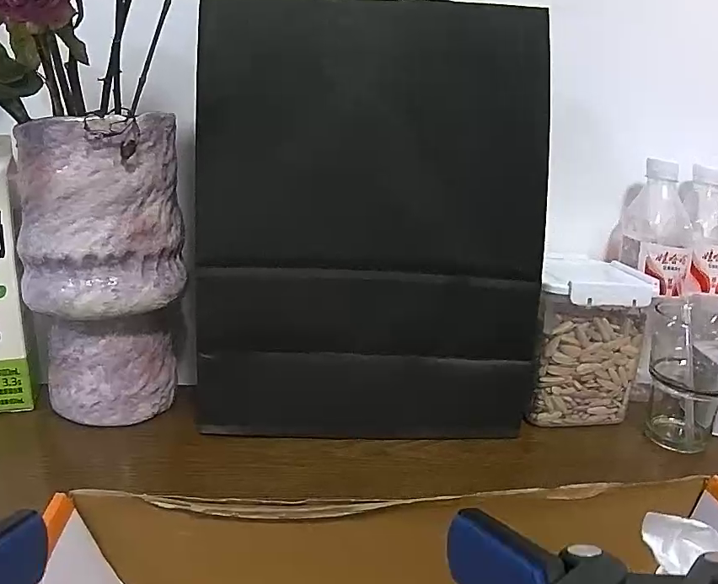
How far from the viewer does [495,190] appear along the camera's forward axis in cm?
43.8

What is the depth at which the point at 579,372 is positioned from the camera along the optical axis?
48.8 cm

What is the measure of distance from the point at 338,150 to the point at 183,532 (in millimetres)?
276

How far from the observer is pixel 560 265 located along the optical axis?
0.527 metres

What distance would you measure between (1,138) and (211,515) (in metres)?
0.368

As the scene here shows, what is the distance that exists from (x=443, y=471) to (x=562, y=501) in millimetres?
163

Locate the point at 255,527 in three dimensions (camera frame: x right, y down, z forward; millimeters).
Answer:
(-44, 104, 262)

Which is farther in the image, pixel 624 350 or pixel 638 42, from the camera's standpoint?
pixel 638 42

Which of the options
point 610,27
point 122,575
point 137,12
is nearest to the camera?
point 122,575

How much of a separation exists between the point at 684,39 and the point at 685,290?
0.248 meters

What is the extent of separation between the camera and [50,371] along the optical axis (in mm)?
464

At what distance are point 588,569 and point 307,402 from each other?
0.380 metres

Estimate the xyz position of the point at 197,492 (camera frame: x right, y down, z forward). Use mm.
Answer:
(-104, 131, 387)

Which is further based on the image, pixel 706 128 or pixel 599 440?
pixel 706 128

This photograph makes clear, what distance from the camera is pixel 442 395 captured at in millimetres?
470

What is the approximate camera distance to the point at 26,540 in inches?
4.38

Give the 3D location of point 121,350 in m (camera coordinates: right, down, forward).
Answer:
(-0.178, 0.043, 0.450)

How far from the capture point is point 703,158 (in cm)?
56.7

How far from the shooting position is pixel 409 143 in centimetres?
43.2

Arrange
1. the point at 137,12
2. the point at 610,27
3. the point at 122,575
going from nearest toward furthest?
the point at 122,575
the point at 137,12
the point at 610,27

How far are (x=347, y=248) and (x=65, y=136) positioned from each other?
0.212 metres

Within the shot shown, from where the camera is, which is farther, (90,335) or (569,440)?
(569,440)

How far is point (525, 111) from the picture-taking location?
16.66 inches
